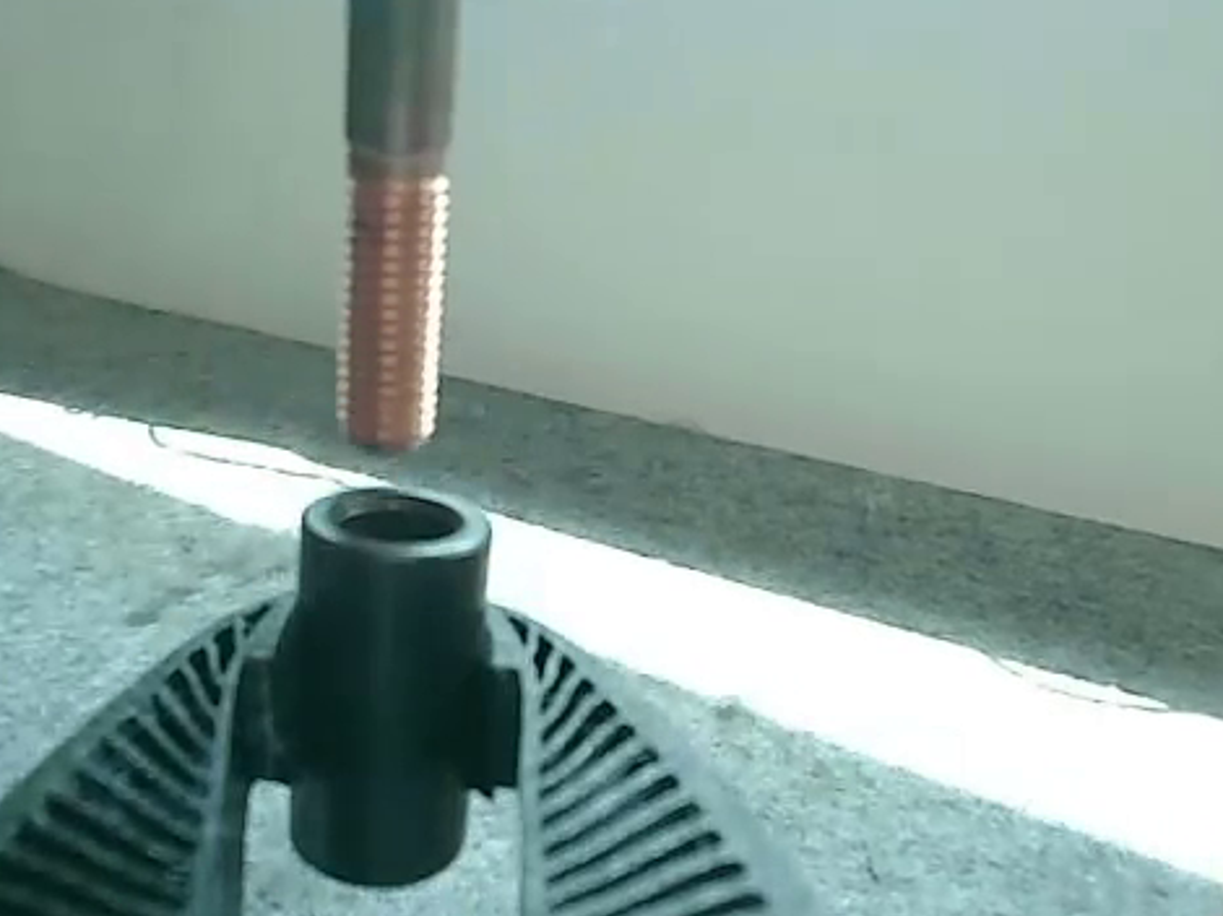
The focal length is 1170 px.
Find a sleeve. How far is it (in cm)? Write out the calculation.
Location: (391, 560)
Endpoints: (369, 490), (403, 884)
Size in pixels = sqrt((403 - 369)**2 + (884 - 490)**2) = 395 px
Real size ~ 4.0 cm
Depth = focal length * real size / size in pixels = 1170 * 4.0 / 395 = 11.8 cm
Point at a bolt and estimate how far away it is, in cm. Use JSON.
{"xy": [396, 313], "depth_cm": 10.5}
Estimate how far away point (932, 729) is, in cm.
34.0
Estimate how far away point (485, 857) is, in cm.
29.7
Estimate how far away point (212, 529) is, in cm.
44.8
